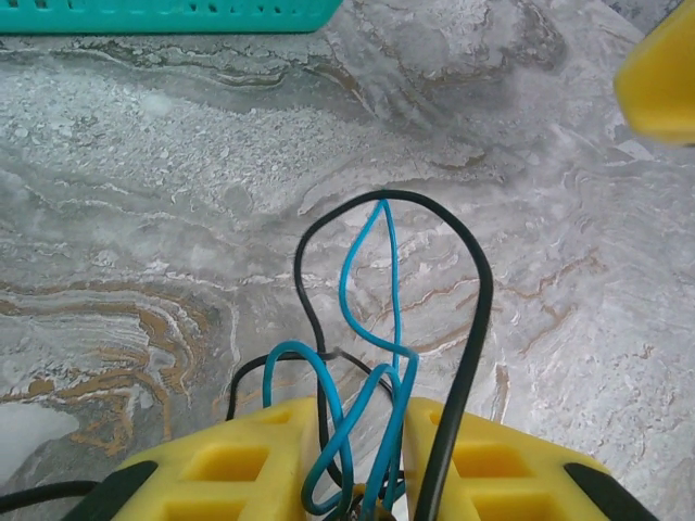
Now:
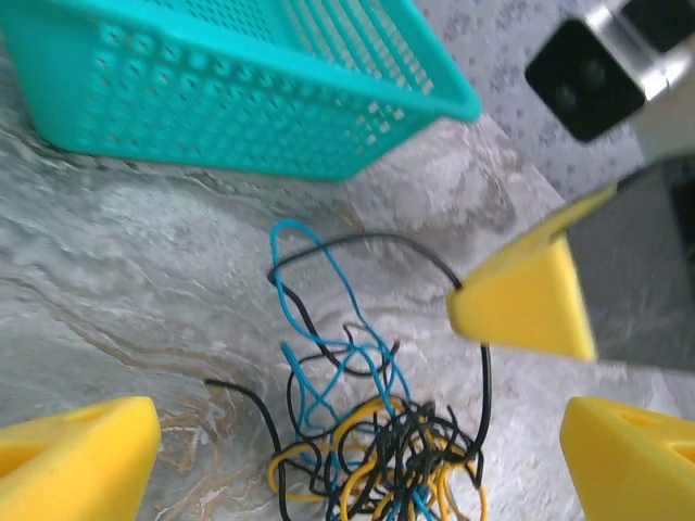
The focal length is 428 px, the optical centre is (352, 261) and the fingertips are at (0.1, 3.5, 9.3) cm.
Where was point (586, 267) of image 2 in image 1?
out of view
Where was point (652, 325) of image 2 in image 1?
out of view
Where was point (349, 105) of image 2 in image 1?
out of view
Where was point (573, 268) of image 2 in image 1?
out of view
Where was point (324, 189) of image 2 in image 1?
[294, 43]
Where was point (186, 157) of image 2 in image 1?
[77, 23]
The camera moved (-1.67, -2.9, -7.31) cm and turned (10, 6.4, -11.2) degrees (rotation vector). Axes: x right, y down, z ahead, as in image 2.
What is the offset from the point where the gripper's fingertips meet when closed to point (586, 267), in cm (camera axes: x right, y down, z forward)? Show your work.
Same point in image 1: out of view, so can't triangulate
Estimated depth ≈ 11.4 cm
Right of the camera = (x - centre x) · depth / focal length = (586 - 352) · 11.4 / 428 = 6.2 cm
Down from the camera = (y - centre y) · depth / focal length = (267 - 261) · 11.4 / 428 = 0.2 cm
Offset = (right, down, depth) - fingertips = (6.2, 0.2, 11.4) - (0.1, 3.5, 9.3) = (6.1, -3.3, 2.1) cm
Would the fingertips close on that exact spot? no
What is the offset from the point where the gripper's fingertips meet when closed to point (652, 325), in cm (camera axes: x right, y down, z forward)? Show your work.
Same point in image 1: out of view, so can't triangulate
Estimated depth ≈ 11.4 cm
Right of the camera = (x - centre x) · depth / focal length = (652 - 352) · 11.4 / 428 = 8.0 cm
Down from the camera = (y - centre y) · depth / focal length = (325 - 261) · 11.4 / 428 = 1.7 cm
Offset = (right, down, depth) - fingertips = (8.0, 1.7, 11.4) - (0.1, 3.5, 9.3) = (7.9, -1.8, 2.1) cm
Would the fingertips close on that exact spot? no
